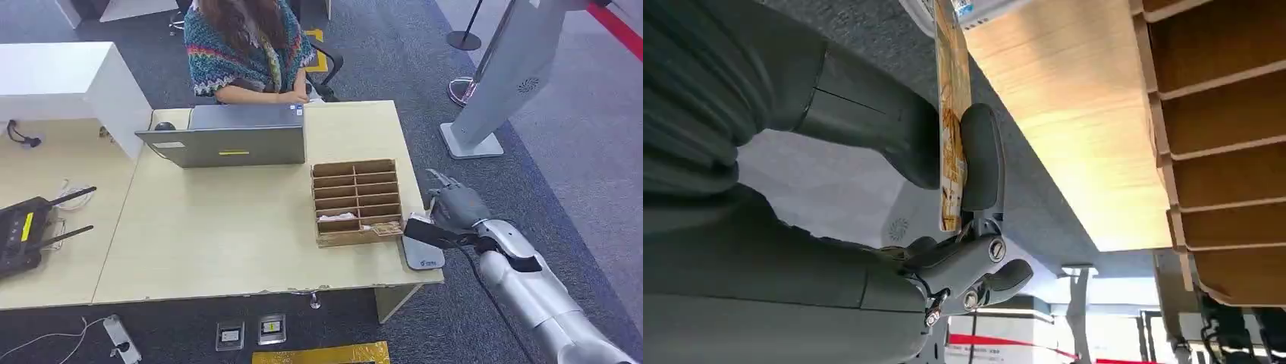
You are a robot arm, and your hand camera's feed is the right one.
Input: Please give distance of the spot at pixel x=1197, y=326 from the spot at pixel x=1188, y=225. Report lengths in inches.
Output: 91.3in
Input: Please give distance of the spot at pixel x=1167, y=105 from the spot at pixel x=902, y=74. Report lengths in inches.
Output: 49.3in
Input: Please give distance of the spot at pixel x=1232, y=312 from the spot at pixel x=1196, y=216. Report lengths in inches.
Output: 75.4in
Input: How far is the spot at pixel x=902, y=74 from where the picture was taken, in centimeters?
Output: 127.3cm
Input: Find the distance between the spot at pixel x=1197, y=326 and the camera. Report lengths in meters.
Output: 1.909m
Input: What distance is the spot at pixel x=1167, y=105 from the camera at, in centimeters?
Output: 13.0cm
